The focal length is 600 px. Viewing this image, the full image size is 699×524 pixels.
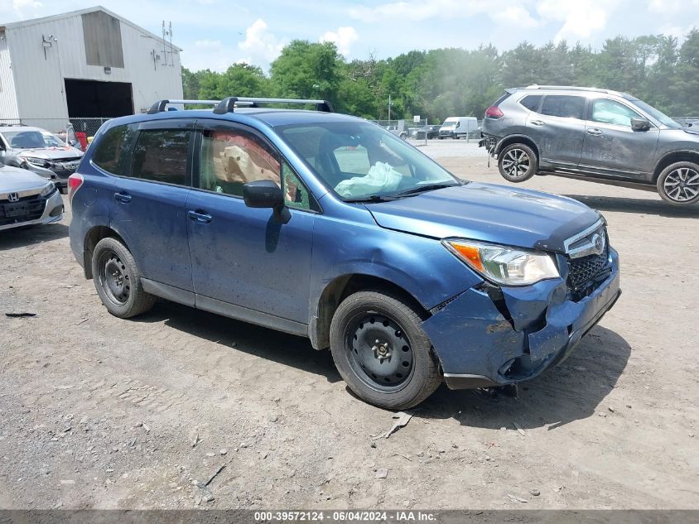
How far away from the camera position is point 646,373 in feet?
14.1

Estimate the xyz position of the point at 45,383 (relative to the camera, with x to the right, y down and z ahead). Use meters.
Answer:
(-2.20, 0.88, 4.34)

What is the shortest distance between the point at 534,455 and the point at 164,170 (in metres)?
3.57

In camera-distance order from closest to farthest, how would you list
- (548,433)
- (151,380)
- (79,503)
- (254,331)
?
(79,503)
(548,433)
(151,380)
(254,331)

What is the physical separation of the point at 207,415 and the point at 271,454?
2.15ft

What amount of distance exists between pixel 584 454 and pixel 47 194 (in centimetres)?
875

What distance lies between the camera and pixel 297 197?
161 inches

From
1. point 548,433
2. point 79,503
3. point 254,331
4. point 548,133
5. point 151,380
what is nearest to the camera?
point 79,503

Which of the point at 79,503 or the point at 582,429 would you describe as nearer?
the point at 79,503

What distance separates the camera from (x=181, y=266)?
15.8 ft

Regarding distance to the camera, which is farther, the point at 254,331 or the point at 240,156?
the point at 254,331

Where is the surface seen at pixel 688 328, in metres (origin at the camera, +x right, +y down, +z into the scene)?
(2.91, 0.57, 5.13)

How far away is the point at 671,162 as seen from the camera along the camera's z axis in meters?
10.6

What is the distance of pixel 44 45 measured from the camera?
30.7 m

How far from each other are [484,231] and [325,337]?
132cm

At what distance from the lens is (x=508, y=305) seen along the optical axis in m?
3.31

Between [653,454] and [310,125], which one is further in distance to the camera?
[310,125]

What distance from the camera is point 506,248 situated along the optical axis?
3.40 m

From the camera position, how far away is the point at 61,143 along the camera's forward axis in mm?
16354

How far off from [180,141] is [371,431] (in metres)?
2.82

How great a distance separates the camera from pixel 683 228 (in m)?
9.56

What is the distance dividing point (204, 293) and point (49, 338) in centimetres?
163

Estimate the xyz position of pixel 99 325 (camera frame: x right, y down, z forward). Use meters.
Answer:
(-2.30, 0.59, 5.51)
